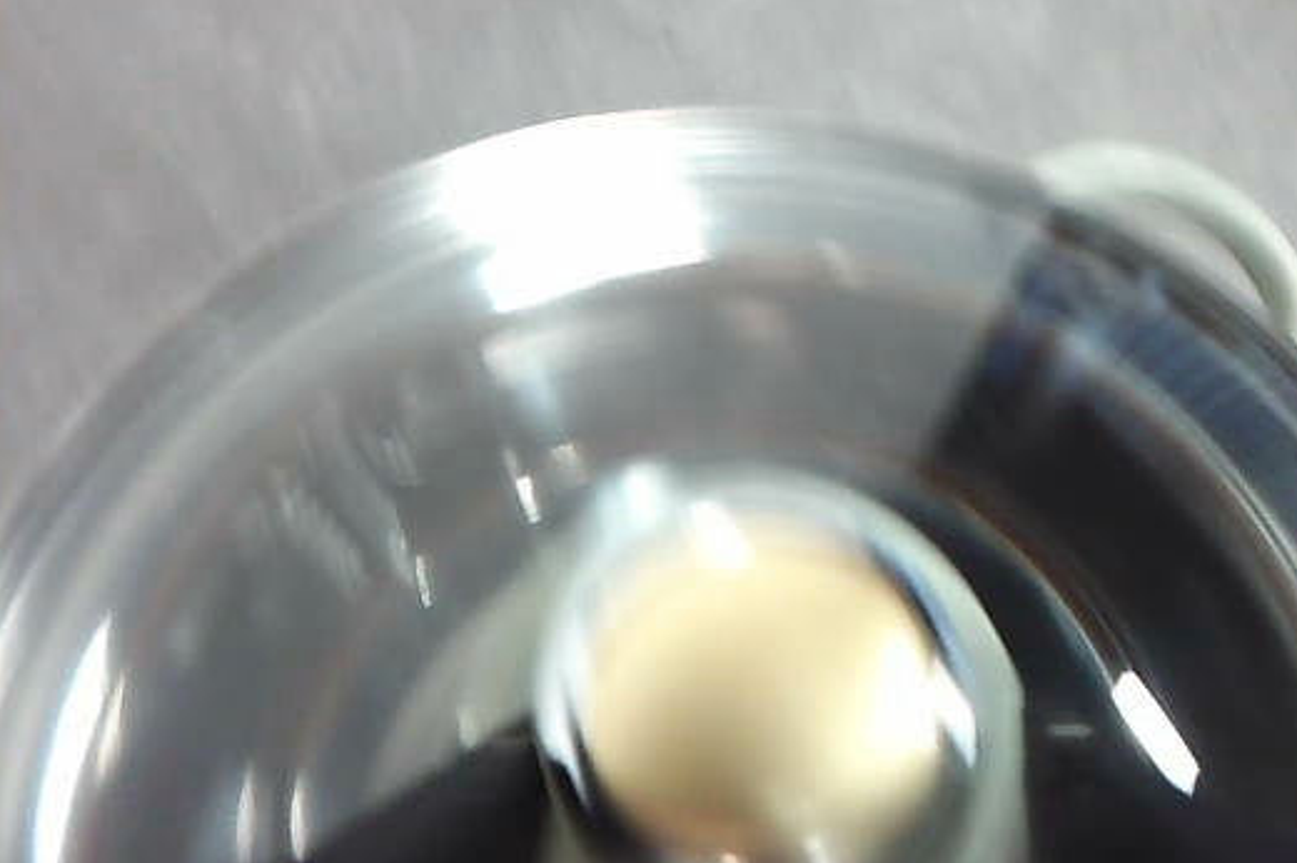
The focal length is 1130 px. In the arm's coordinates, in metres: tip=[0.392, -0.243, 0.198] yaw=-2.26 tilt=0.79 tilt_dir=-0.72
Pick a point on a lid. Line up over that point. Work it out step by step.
Lid: pixel (722, 602)
Where the gripper would land: (793, 739)
Offset right in the picture ≈ -0.008 m
Offset up in the picture ≈ 0.013 m
Picture right, in the arm's axes = (cos(yaw), sin(yaw)) = (cos(-2.26), sin(-2.26)) = (-0.636, -0.772)
Picture up, in the arm's axes = (-sin(yaw), cos(yaw)) = (0.772, -0.636)
Move = offset right · picture right + offset up · picture up = -0.008 · (-0.636, -0.772) + 0.013 · (0.772, -0.636) = (0.015, -0.002) m
Target = tip + move = (0.392, -0.243) + (0.015, -0.002) = (0.407, -0.245) m
Distance to move = √(0.015² + (-0.002)²) = 0.015 m
Already lined up (within 0.02 m)? 0.015 < 0.02, so yes
